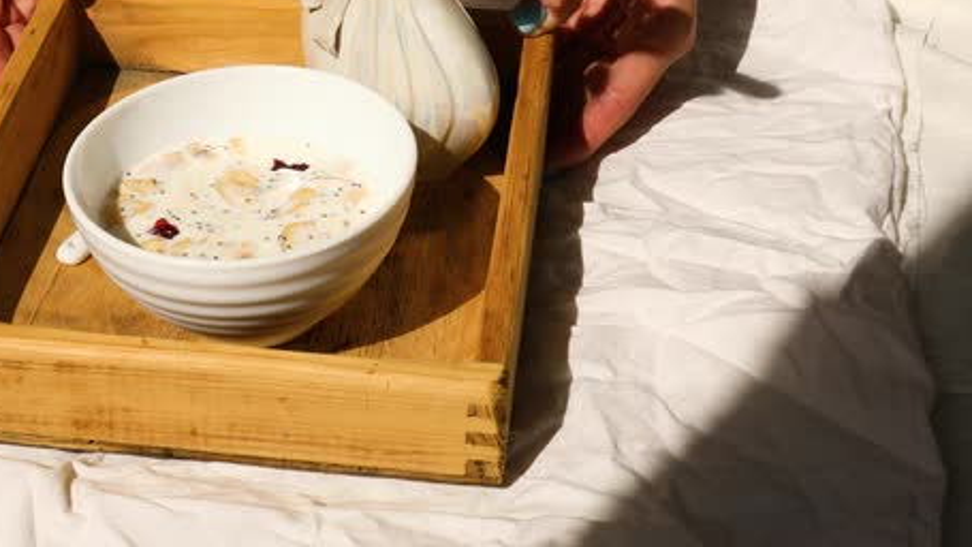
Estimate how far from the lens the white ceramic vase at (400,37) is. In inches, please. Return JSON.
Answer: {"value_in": 39.5}
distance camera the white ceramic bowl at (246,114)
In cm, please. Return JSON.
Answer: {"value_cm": 102.6}
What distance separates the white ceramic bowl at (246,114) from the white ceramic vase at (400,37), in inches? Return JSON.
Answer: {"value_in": 3.2}
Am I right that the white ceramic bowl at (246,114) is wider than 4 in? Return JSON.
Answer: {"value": true}
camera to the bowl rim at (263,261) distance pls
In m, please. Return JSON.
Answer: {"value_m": 0.889}
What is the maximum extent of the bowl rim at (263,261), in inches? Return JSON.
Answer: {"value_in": 5.7}
